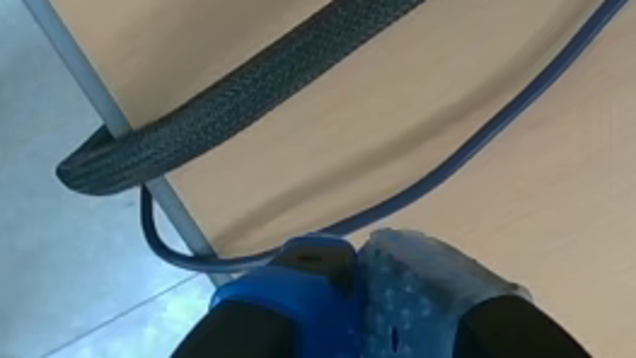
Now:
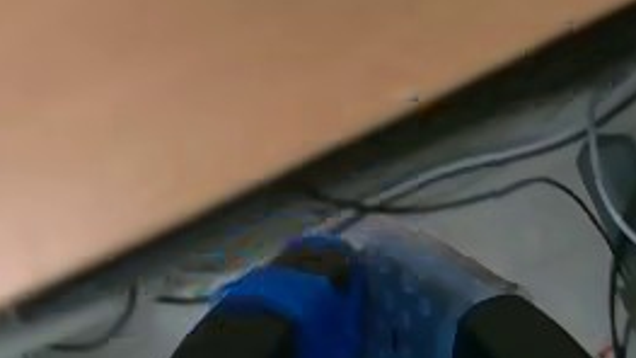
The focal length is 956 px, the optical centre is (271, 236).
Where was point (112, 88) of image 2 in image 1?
out of view
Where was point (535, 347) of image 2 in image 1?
on the gripper
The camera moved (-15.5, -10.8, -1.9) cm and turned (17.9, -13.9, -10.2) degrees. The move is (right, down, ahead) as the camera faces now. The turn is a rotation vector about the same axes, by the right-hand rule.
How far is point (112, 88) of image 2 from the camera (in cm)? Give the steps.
In image 1: out of view, so can't triangulate
Depth ≈ 38.3 cm
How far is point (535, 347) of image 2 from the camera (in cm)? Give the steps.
In image 1: it moves with the camera, so can't triangulate
Depth ≈ 9.5 cm
